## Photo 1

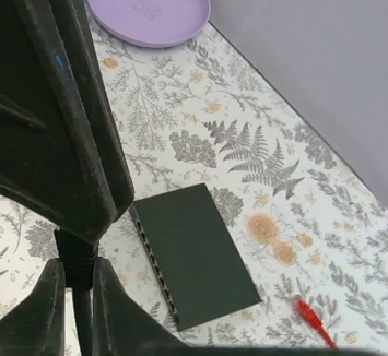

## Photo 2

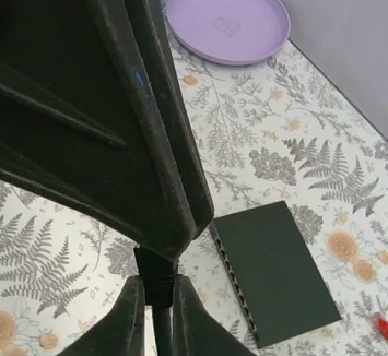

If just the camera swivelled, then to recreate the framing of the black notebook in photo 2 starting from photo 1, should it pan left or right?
Left.
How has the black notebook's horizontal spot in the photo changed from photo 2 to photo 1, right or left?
Left.
